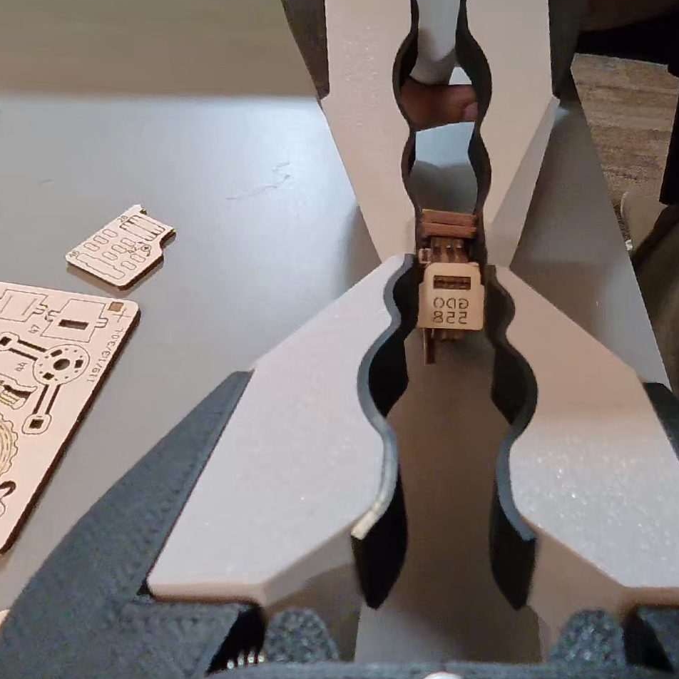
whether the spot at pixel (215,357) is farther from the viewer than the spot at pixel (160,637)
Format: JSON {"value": true}
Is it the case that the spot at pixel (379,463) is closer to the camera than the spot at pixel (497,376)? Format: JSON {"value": true}
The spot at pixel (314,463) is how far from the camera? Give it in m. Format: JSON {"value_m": 0.082}
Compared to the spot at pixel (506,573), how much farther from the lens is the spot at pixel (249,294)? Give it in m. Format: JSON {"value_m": 0.158}
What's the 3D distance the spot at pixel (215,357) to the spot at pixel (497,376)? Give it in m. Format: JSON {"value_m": 0.132}
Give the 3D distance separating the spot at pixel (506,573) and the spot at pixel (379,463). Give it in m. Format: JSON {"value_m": 0.023}
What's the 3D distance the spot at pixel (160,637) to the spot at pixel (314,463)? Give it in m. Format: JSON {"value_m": 0.026}
